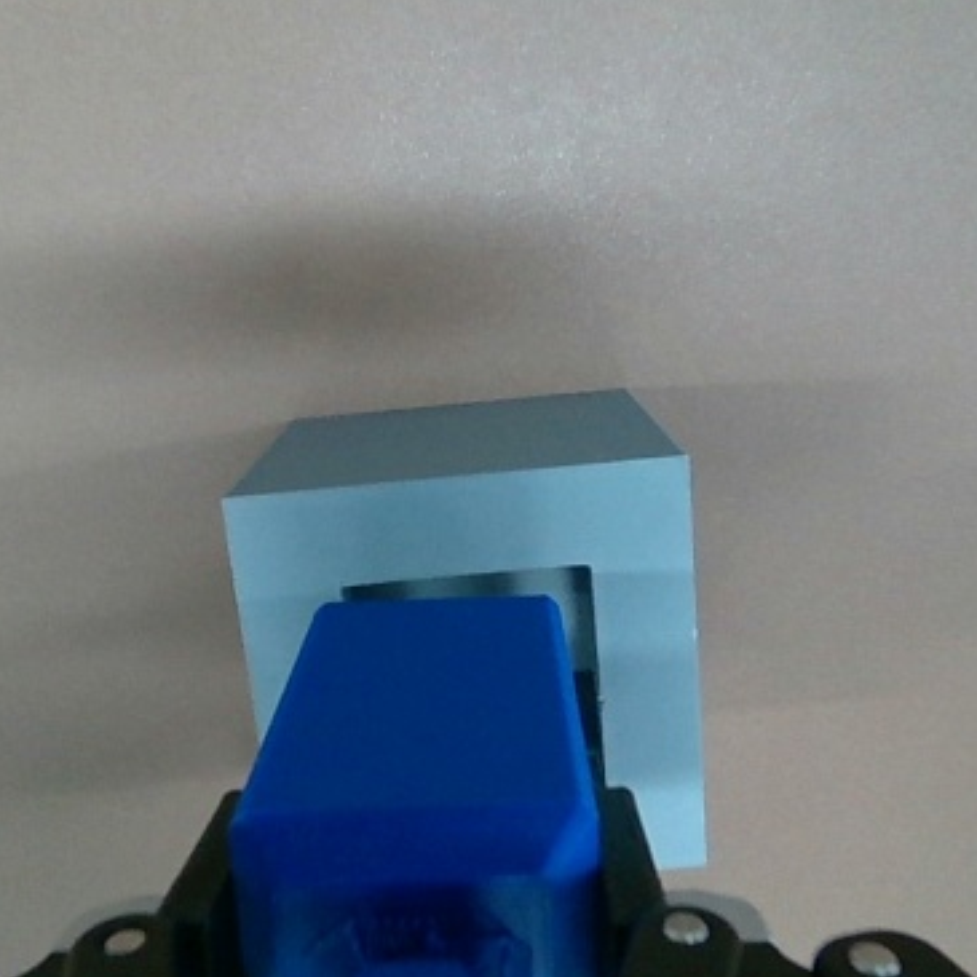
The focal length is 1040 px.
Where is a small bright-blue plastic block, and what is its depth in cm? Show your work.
Position in the image: (416, 820)
Edge pixels: (231, 848), (598, 848)
Size in pixels = 598 - 231 = 367 px
Physical size ≈ 4.5 cm
Depth = focal length · physical size / size in pixels = 1040 · 4.5 / 367 = 12.8 cm
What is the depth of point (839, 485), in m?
0.282
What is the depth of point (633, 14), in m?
0.255
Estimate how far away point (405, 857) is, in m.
0.126
